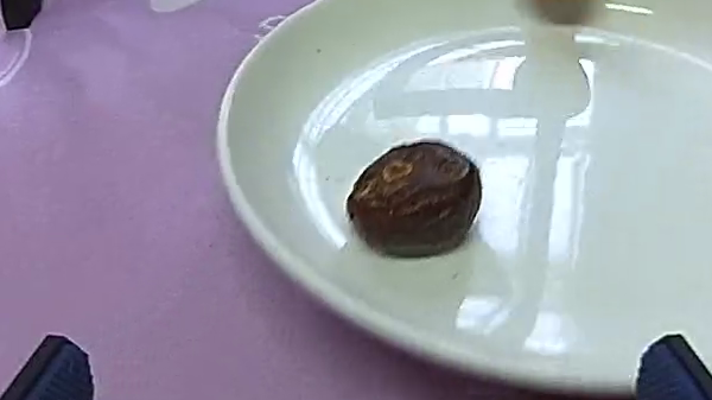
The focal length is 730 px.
Need the farther of the dark wrinkled fruit at pixel <415, 201> and the white oval plate at pixel <685, 169> from the camera. white oval plate
In the real world, how wide is the dark wrinkled fruit at pixel <415, 201>, in inches? Digits only. 1.6
